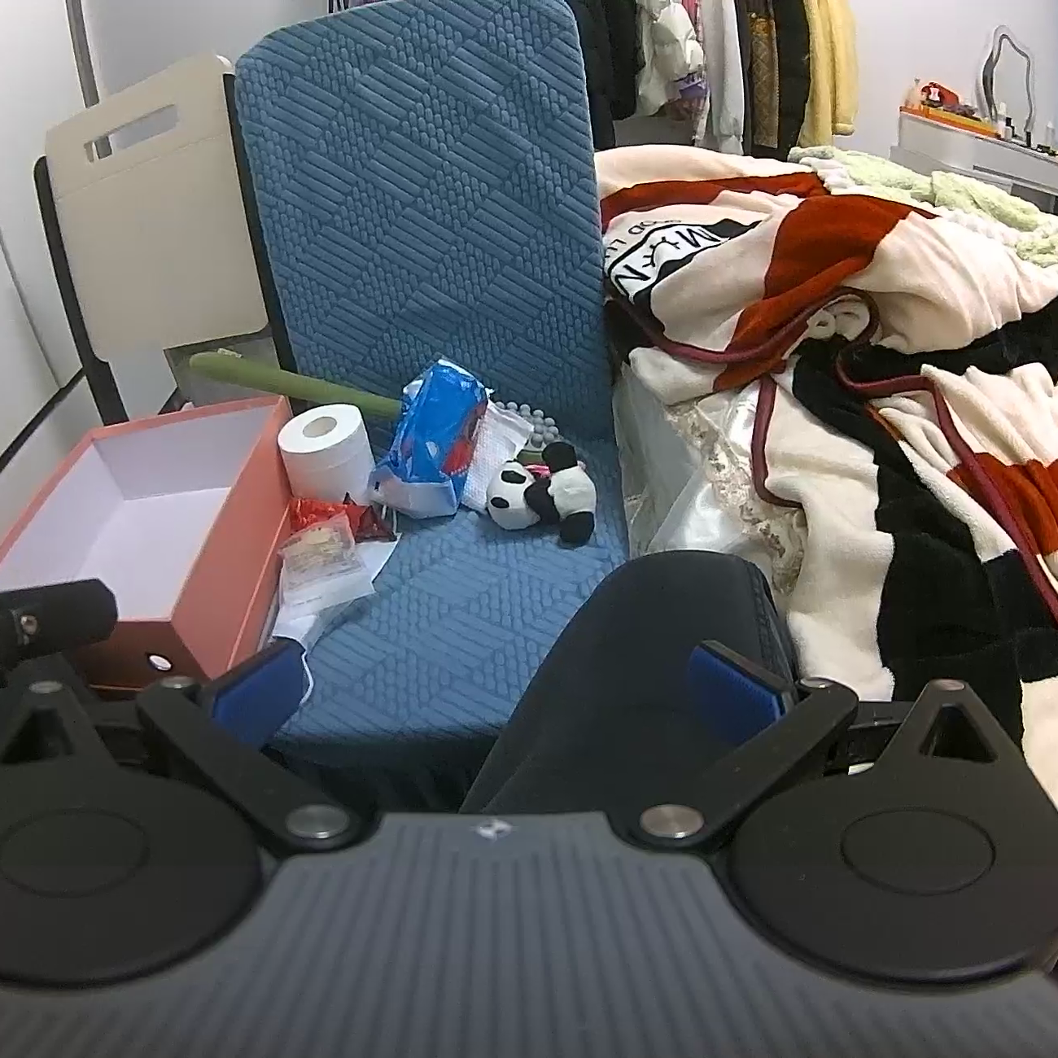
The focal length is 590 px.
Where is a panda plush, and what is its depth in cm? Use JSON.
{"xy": [552, 494], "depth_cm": 57.5}
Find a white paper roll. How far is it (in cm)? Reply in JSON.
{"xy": [325, 449], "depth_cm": 57.3}
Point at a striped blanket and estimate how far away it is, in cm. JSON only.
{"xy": [950, 402], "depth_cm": 33.2}
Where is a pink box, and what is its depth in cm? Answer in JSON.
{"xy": [172, 509], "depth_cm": 69.2}
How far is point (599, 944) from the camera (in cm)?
3.8
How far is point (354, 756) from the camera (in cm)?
43.8
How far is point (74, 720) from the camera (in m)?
0.063
